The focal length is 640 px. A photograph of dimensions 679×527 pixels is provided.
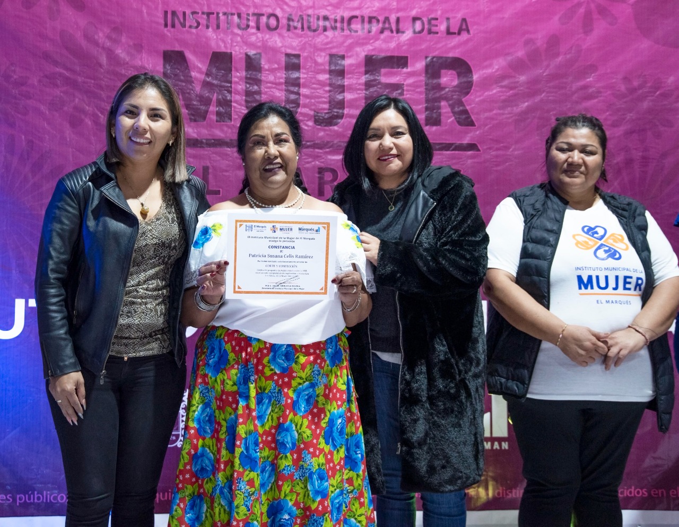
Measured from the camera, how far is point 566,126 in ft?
8.30

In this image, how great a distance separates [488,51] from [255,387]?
2.19 m

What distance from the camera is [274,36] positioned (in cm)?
314

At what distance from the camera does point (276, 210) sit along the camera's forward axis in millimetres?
2051

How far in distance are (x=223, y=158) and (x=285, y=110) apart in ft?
3.61

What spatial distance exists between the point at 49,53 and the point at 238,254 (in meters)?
1.87

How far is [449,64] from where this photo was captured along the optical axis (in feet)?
10.5

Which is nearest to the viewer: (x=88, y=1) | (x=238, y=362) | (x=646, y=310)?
(x=238, y=362)

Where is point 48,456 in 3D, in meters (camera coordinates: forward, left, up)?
(3.06, 1.40, -0.93)

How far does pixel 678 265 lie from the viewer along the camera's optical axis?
2.87 metres

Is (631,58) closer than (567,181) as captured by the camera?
No

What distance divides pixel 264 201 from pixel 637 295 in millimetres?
1444

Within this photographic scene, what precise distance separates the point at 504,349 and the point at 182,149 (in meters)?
1.39

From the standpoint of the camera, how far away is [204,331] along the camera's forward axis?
6.76 ft

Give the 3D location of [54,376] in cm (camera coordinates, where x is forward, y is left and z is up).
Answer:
(191, 85, -34)

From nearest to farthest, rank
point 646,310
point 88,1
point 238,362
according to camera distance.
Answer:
point 238,362 < point 646,310 < point 88,1

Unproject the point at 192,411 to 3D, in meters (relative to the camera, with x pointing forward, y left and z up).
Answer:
(1.97, 0.46, -0.46)

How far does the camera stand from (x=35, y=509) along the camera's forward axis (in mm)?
3061

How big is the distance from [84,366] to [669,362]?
2.09m

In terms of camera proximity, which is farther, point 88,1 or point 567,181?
point 88,1

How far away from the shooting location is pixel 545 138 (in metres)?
3.25

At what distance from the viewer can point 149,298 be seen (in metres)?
1.99

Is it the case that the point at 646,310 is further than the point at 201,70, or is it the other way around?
the point at 201,70
